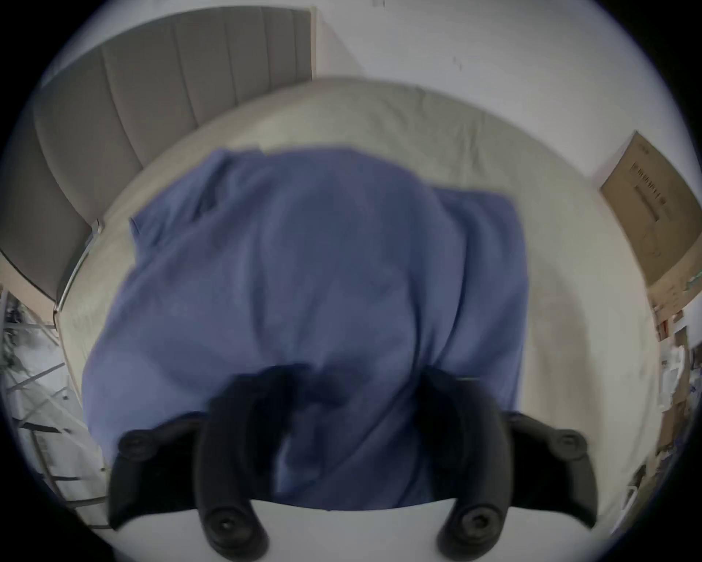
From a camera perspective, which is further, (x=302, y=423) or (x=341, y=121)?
(x=341, y=121)

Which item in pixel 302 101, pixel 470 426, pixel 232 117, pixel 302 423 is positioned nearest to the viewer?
pixel 470 426

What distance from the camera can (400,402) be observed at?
0.116m

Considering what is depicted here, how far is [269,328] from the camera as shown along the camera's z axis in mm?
137

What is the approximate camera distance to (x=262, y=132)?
22.1 centimetres

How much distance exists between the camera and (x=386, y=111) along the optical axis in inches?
10.87

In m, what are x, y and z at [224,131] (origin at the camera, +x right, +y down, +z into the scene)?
(-0.204, -0.243, 0.235)

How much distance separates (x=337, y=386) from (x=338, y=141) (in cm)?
24.5

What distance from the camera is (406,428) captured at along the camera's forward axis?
108mm

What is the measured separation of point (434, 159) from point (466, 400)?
238 millimetres

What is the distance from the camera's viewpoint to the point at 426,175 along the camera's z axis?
183mm

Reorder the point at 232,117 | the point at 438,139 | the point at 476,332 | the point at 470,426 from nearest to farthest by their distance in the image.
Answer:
the point at 470,426 < the point at 476,332 < the point at 438,139 < the point at 232,117

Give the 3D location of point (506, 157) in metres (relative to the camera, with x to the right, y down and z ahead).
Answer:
(0.265, -0.212, 0.248)

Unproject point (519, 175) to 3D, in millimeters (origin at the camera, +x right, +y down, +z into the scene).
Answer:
(260, -165, 223)

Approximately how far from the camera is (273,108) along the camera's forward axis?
27.7cm

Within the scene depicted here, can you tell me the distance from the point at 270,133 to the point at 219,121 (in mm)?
191

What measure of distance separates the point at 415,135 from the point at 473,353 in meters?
0.272

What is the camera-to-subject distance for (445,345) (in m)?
0.130

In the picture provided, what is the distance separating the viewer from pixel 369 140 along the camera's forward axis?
0.695 ft

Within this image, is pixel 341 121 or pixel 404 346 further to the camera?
pixel 341 121

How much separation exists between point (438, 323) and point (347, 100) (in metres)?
0.416

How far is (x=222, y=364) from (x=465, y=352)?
6.86 inches

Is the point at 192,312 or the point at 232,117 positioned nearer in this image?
the point at 192,312
